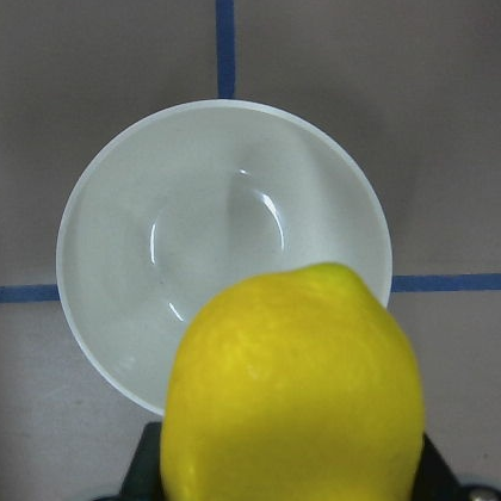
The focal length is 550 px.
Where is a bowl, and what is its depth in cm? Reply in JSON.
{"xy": [211, 195], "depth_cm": 31.6}
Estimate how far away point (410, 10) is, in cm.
29.6
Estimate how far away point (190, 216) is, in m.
0.319
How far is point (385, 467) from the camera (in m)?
0.134
